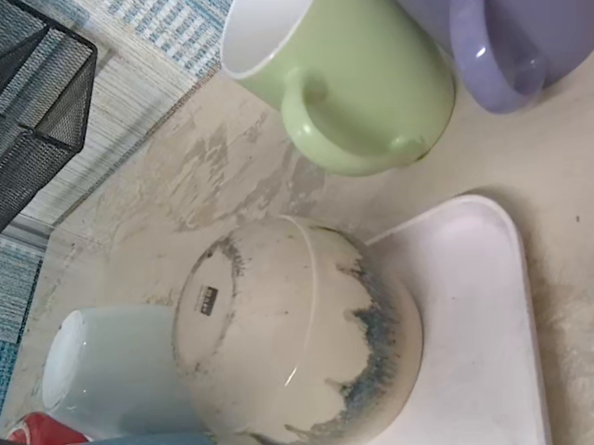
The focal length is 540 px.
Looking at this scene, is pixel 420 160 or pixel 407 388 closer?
pixel 407 388

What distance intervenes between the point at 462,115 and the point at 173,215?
0.339 m

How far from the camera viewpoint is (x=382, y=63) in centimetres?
26.3

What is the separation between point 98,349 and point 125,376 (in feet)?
0.059

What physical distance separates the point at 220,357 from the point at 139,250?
402mm

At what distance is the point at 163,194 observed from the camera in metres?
0.600

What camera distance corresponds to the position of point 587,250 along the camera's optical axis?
205mm

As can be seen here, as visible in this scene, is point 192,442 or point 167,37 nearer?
point 192,442

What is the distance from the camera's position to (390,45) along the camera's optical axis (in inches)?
10.24

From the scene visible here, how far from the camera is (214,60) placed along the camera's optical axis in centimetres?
63.9

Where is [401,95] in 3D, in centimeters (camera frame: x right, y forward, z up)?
(5.4, 27.5, 5.8)

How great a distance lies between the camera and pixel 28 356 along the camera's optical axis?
2.503ft

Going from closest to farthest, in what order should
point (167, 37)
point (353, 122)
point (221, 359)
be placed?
point (221, 359), point (353, 122), point (167, 37)

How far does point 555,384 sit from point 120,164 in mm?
648

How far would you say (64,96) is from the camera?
0.677 metres

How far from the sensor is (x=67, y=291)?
0.730 meters

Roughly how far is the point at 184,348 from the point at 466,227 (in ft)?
0.455

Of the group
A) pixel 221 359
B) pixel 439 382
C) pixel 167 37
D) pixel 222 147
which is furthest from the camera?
pixel 167 37

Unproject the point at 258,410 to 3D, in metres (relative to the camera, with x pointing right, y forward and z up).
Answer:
(-0.014, 0.213, -0.070)

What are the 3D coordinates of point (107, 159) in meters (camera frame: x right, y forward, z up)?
(-0.237, 0.785, 0.070)

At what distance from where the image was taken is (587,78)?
237 millimetres

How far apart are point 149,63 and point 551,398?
572 mm
